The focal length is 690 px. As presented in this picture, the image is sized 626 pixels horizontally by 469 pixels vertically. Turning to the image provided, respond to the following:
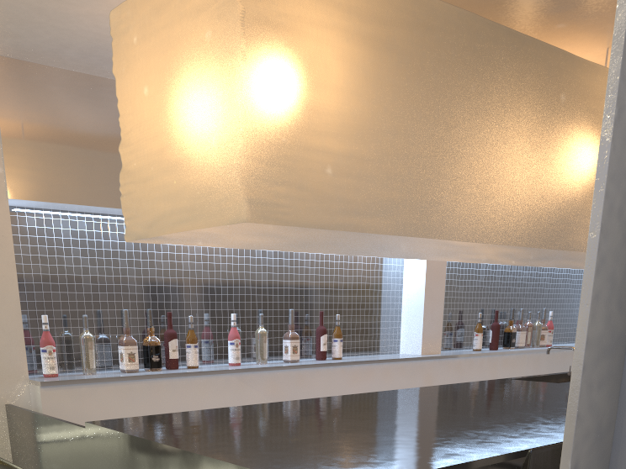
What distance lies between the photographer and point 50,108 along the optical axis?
2.14 metres

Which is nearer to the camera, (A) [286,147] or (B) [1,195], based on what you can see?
(A) [286,147]

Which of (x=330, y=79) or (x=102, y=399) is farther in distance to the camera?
(x=102, y=399)

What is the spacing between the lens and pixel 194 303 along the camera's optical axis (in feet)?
8.27

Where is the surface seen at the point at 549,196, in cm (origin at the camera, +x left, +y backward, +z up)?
(-56, -186, 8)

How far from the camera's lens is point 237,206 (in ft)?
4.23

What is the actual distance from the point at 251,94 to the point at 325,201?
8.5 inches

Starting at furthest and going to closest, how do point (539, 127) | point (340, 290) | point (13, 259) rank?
point (340, 290)
point (13, 259)
point (539, 127)

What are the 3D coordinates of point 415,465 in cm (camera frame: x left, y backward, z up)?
(-17, -107, -34)

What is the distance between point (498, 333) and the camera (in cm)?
346

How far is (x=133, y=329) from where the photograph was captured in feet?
7.72

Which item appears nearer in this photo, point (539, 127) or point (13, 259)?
point (539, 127)

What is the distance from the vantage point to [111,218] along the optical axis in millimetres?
2355

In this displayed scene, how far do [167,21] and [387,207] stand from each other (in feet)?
1.65

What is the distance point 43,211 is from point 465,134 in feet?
4.08

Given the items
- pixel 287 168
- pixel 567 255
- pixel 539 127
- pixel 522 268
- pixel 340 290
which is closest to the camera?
pixel 287 168

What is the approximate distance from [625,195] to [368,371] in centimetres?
221

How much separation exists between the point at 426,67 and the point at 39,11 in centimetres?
86

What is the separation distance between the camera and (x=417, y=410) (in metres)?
1.70

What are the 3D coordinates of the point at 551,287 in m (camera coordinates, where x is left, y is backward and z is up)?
(-1.28, -3.99, -0.28)

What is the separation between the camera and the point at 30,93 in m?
2.11

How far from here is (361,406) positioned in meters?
1.78

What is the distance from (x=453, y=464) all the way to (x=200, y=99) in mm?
764
